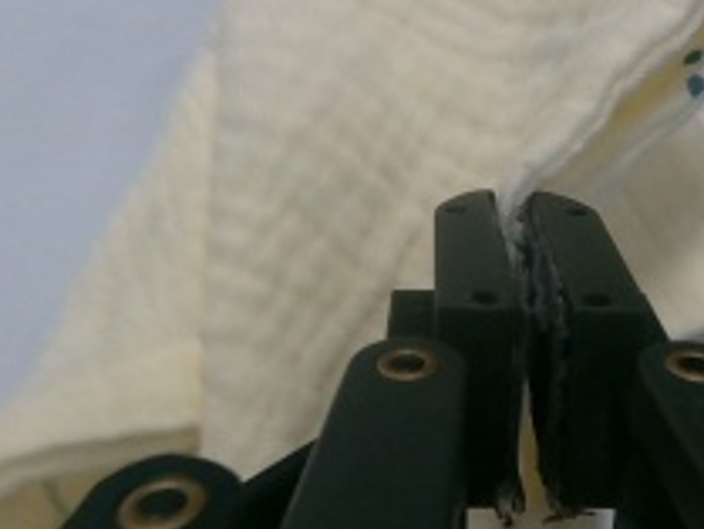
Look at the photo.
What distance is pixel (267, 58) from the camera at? 18.9 cm
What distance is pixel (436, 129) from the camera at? 17.0 cm
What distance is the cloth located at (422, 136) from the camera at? 17.0 cm
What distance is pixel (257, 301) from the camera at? 14.8 cm
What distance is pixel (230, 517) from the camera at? 6.1 cm
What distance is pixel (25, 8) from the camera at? 23.6 cm
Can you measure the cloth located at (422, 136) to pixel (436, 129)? 0.4 cm
